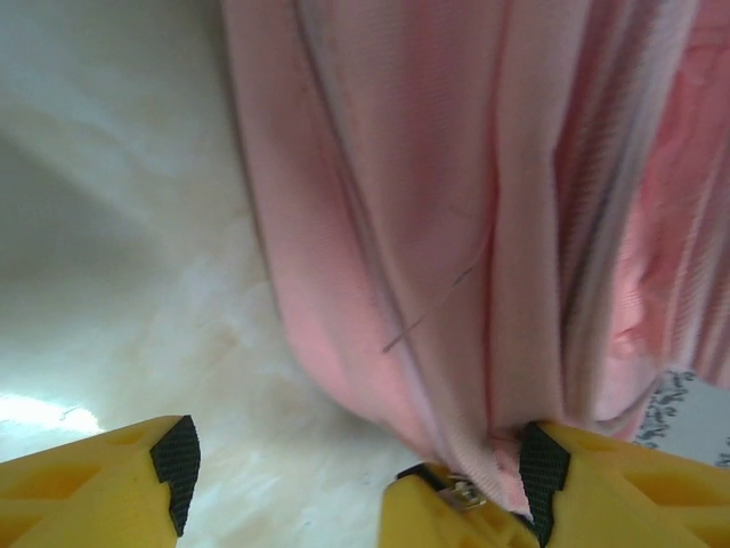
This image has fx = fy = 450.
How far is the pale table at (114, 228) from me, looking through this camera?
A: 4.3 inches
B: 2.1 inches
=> A: 4.3 inches
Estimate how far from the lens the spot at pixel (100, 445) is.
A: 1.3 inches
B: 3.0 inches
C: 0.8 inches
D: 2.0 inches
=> B: 3.0 inches
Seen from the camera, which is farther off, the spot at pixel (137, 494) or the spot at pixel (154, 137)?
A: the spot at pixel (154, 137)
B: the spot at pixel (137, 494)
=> A: the spot at pixel (154, 137)
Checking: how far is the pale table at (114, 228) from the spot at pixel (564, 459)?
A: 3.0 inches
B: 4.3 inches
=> B: 4.3 inches
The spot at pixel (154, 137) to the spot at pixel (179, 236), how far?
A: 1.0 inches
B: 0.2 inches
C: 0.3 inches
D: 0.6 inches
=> A: 1.0 inches
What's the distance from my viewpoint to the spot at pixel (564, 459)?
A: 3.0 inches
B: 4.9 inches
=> A: 3.0 inches
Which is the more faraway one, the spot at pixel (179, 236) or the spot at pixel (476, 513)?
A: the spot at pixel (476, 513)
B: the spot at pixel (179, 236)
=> A: the spot at pixel (476, 513)
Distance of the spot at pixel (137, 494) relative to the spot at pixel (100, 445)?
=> 0.5 inches
